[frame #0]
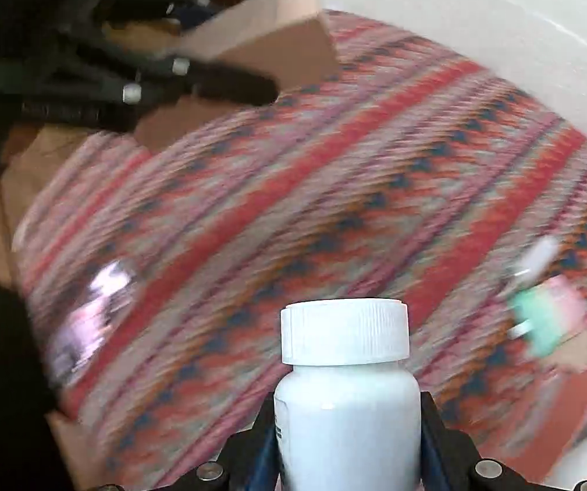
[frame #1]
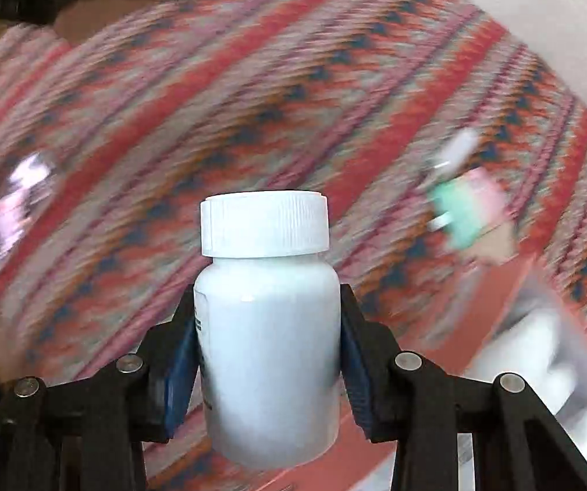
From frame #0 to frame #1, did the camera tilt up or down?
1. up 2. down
2

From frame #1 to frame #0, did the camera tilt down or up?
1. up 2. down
1

